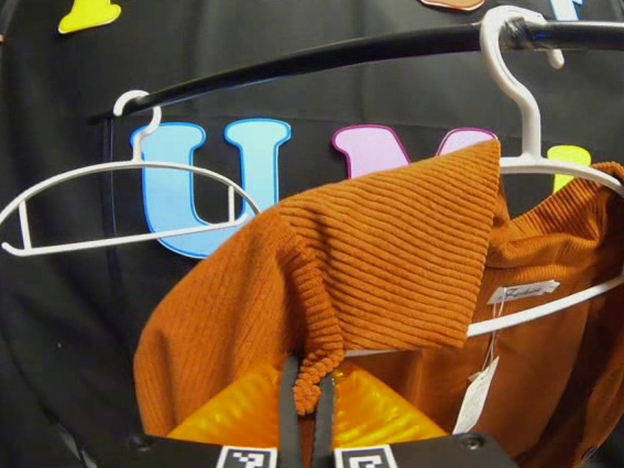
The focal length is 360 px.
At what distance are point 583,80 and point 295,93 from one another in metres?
0.773

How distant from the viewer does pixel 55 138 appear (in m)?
0.616

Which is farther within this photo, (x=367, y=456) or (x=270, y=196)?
(x=270, y=196)

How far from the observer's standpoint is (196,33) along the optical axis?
1.959 feet

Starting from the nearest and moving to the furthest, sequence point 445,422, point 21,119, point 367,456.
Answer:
point 367,456 → point 445,422 → point 21,119

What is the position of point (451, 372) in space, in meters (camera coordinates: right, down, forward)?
(0.088, 0.103, 0.198)

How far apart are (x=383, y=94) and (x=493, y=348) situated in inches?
23.52

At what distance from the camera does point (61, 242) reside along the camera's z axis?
67.5 centimetres

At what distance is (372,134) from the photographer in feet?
2.101

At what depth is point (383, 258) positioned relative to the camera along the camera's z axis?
0.119m

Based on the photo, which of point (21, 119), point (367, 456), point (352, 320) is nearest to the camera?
point (367, 456)

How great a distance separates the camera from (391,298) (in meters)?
0.117

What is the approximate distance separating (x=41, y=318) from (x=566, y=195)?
107.0cm

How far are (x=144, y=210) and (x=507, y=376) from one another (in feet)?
2.260

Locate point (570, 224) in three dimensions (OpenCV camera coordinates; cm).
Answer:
(16.6, -0.1, 18.2)

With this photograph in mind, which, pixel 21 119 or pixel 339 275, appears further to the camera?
pixel 21 119

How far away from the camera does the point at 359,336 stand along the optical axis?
118mm

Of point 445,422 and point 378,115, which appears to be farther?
point 378,115

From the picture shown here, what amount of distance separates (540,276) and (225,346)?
0.186 metres

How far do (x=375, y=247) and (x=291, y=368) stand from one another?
0.058m

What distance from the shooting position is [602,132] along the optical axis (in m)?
0.676

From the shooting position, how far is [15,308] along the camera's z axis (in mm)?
693

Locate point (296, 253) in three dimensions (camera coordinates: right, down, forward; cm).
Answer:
(-0.5, 0.8, 12.1)
